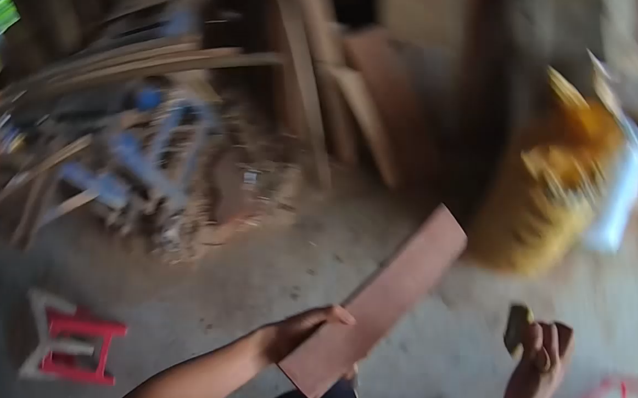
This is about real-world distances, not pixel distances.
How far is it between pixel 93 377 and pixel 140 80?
143.7 centimetres

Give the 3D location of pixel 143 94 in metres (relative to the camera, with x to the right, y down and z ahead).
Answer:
(-0.764, -0.487, 1.314)

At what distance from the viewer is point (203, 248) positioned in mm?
1514

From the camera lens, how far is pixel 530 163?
0.804 meters

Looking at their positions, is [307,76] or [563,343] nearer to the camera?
[563,343]

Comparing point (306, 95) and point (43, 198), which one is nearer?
point (43, 198)

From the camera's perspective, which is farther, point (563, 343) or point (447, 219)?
point (447, 219)

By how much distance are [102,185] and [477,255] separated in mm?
1432

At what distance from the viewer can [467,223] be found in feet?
4.024

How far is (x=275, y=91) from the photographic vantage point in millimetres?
1525

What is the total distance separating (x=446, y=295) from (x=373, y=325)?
0.905 metres

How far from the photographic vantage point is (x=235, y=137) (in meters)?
1.657

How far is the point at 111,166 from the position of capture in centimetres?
109.9

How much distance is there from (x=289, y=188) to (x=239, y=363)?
117.6 cm

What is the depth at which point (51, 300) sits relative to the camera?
1111 mm

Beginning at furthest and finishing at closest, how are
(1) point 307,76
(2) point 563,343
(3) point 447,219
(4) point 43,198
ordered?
(1) point 307,76 > (4) point 43,198 > (3) point 447,219 > (2) point 563,343

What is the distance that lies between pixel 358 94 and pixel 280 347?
3.852 ft

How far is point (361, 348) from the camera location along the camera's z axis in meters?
0.413

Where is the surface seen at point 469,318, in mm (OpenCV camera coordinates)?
(597, 445, 1159)

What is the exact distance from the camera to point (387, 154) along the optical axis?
54.70 inches

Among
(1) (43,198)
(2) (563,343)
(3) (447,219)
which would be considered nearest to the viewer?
(2) (563,343)

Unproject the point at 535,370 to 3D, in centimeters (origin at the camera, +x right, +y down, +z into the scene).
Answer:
(25.0, 17.9, 28.3)

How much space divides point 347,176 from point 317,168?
140 millimetres
